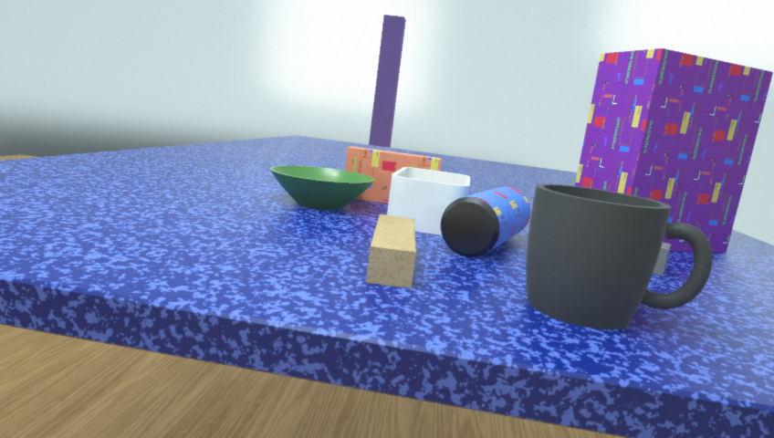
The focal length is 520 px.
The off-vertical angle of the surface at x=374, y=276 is 0 deg.
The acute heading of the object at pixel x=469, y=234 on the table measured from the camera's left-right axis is 63 deg.
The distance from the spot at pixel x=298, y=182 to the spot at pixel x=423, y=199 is 0.13 metres.
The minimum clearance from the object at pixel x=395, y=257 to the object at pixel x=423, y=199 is 0.07 metres.
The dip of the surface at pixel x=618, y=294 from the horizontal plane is 82 deg.
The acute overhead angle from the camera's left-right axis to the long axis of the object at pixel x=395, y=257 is 88 deg.
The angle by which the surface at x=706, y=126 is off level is 90 deg.
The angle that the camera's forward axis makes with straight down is 79 deg.
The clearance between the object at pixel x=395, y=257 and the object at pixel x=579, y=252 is 0.07 metres.
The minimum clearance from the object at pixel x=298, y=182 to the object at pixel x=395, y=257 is 0.10 metres.
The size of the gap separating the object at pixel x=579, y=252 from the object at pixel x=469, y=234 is 0.06 metres.
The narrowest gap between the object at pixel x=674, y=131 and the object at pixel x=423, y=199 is 0.13 metres.
